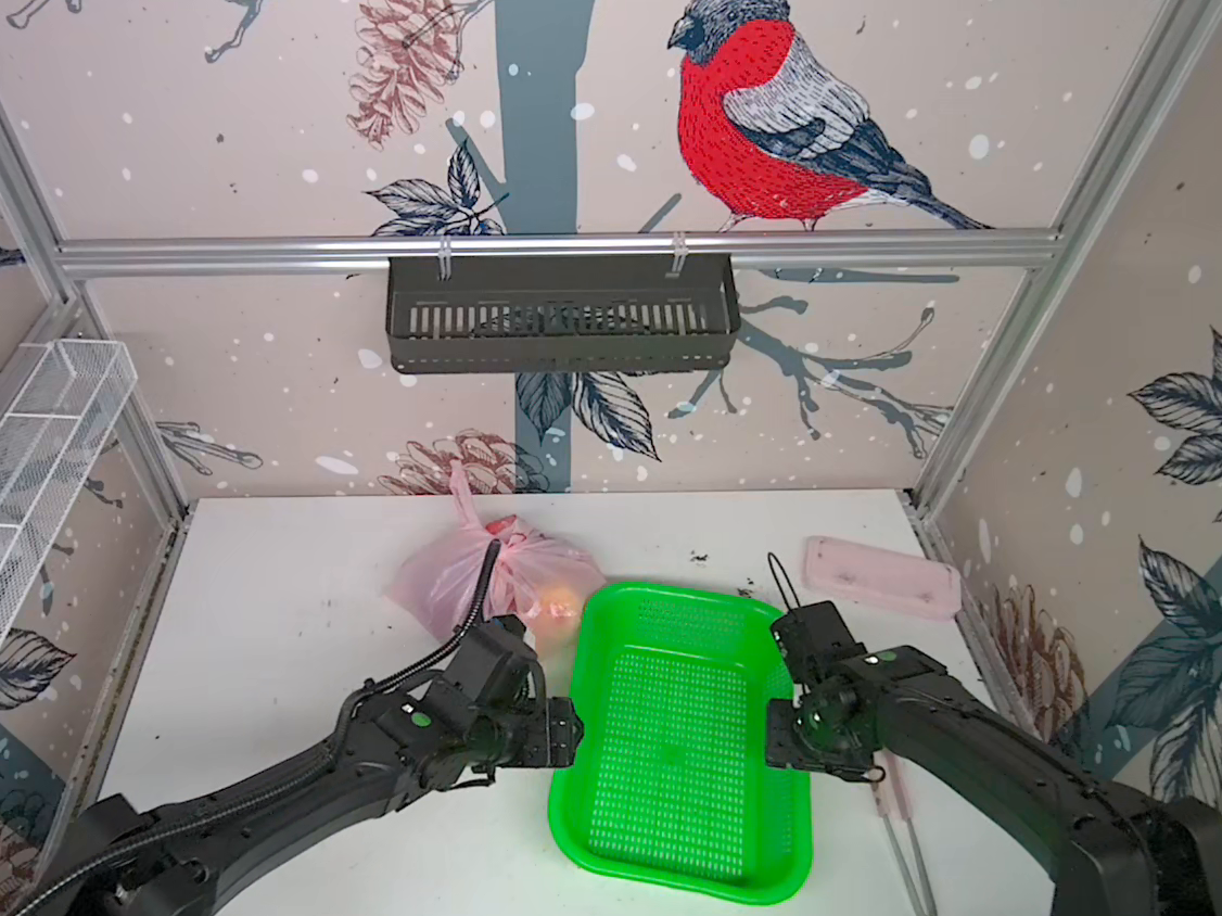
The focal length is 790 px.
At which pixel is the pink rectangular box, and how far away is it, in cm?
(900, 580), 110.6 cm
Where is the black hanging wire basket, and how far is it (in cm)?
(445, 314), 97.4 cm
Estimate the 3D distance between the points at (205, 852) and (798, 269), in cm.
96.5
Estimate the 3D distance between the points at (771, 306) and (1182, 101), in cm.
44.1
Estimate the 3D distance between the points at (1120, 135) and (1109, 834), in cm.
81.1
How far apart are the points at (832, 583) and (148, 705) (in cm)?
94.9
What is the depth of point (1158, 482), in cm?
80.9
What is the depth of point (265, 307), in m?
1.038
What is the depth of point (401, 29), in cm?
82.1
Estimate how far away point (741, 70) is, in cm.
85.0
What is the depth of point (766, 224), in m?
0.970
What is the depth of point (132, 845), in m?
0.433
